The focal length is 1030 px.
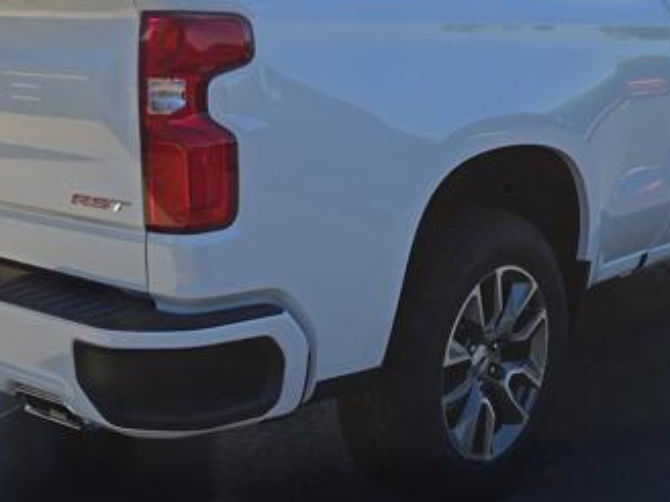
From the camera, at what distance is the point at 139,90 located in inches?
85.1

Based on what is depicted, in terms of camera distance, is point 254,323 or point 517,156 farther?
point 517,156

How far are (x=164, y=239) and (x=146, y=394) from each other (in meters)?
0.34

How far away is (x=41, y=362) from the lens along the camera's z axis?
7.72 feet

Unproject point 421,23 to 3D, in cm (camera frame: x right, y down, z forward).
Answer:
(22, -58, 260)

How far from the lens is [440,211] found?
3.01 meters

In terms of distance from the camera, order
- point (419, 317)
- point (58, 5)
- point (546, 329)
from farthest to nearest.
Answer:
point (546, 329), point (419, 317), point (58, 5)

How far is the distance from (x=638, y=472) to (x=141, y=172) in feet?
6.80

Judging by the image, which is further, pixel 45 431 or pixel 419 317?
pixel 45 431

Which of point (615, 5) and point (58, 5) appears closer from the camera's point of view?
point (58, 5)

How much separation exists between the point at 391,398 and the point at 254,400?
582mm

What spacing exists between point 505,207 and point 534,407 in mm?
650

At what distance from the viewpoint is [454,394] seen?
3.04 meters

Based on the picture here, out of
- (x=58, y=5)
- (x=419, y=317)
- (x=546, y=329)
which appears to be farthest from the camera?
(x=546, y=329)

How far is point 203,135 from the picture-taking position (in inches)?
85.2

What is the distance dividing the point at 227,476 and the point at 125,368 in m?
1.30

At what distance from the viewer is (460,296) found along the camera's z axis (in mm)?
2869

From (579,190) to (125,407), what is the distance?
1734 mm

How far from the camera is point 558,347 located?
3361 millimetres

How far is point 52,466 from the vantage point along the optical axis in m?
3.51

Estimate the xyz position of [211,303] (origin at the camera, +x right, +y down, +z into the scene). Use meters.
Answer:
(-0.27, 0.11, 2.26)

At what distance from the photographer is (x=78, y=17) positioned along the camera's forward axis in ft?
7.34

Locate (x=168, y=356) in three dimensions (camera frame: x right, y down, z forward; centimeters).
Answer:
(-36, 22, 221)
